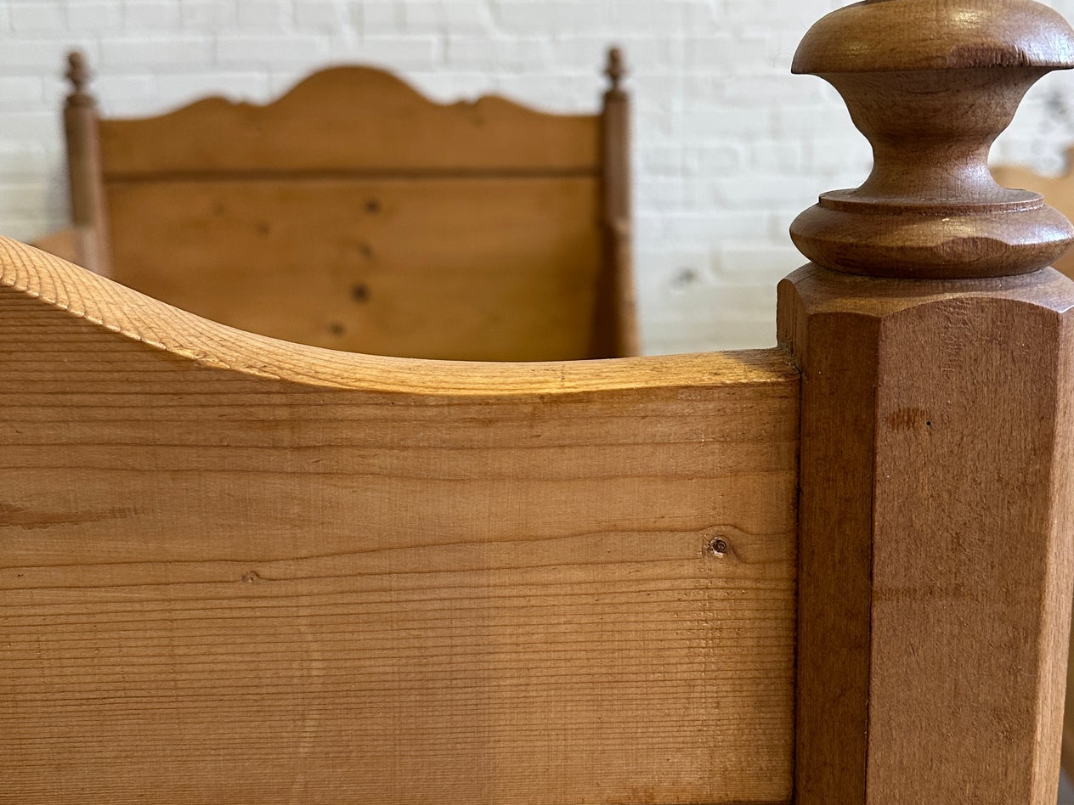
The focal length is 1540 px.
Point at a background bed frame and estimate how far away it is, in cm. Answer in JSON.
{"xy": [369, 216], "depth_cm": 285.5}
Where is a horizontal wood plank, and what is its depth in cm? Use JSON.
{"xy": [349, 134], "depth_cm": 282.5}
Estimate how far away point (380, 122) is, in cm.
282.8
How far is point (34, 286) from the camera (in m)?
0.681
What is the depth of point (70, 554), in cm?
70.4
